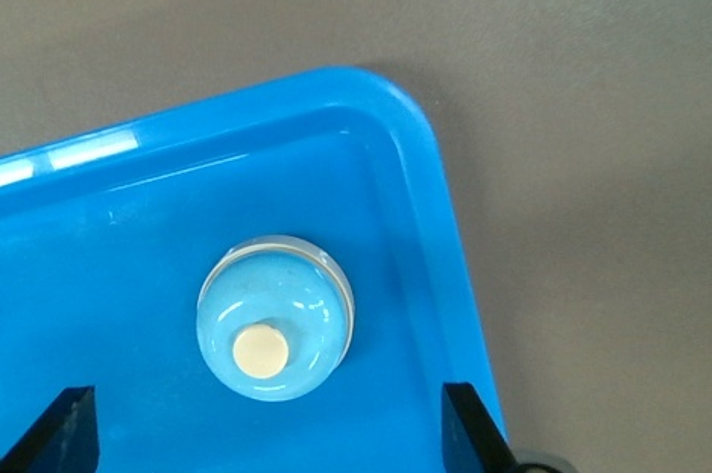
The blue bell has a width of 6 centimeters.
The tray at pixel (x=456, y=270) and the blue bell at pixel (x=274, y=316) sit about 7 centimeters from each other.
